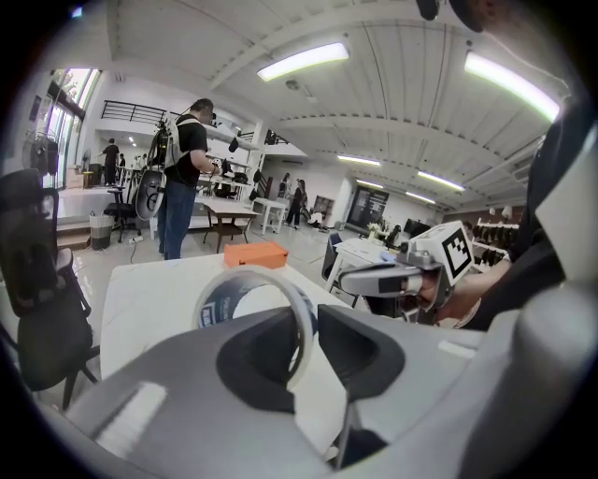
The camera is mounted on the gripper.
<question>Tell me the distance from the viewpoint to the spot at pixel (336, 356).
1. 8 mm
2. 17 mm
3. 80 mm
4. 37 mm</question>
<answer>3.</answer>
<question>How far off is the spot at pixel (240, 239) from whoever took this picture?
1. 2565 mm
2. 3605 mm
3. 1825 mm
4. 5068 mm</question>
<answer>1.</answer>
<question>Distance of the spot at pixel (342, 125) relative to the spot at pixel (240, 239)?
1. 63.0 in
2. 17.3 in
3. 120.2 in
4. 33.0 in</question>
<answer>3.</answer>
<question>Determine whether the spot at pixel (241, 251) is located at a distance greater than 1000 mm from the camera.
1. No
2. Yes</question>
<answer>1.</answer>
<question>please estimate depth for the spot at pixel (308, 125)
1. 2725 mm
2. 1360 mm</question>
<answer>1.</answer>
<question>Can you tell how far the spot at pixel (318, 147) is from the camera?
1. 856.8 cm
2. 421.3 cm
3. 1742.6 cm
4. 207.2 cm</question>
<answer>2.</answer>
